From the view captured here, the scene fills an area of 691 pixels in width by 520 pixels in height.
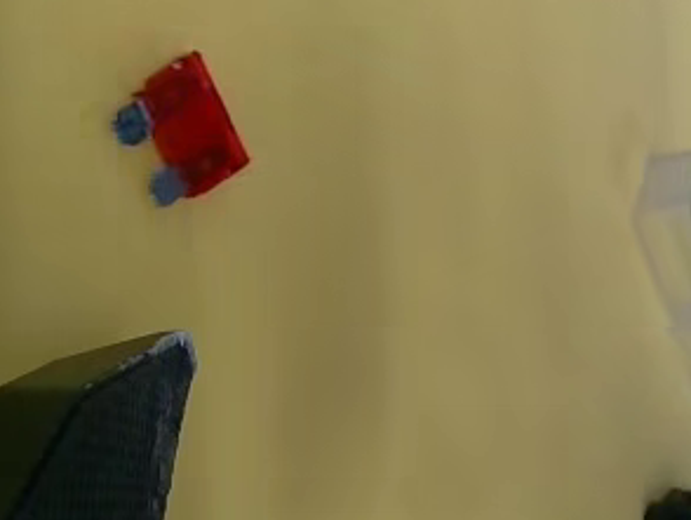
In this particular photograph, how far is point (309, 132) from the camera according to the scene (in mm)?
159

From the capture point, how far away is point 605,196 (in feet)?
0.95

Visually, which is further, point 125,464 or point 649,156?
point 649,156

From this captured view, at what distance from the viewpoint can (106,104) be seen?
0.12 m

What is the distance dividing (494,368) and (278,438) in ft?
0.26

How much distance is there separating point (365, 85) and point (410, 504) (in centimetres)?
7.9

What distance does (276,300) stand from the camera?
0.476ft

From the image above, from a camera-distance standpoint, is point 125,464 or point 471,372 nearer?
point 125,464

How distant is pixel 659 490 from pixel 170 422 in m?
0.25

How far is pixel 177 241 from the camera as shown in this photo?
0.427ft

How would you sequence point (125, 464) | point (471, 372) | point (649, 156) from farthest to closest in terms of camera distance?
point (649, 156)
point (471, 372)
point (125, 464)

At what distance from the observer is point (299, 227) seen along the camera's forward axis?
0.500 feet

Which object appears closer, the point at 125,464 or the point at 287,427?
the point at 125,464

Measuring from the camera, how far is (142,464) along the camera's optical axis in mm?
86

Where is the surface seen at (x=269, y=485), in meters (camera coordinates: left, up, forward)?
(0.011, -0.033, 0.136)

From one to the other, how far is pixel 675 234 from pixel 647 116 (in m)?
0.06

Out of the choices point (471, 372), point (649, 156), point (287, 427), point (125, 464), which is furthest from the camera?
point (649, 156)

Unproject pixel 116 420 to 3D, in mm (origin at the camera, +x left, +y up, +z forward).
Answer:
(19, -14, 79)

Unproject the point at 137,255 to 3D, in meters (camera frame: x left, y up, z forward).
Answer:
(0.027, 0.000, 0.125)

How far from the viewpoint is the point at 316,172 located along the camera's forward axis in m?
0.16

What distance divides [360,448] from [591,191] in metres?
0.15

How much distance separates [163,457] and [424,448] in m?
0.09

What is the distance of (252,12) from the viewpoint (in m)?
0.15
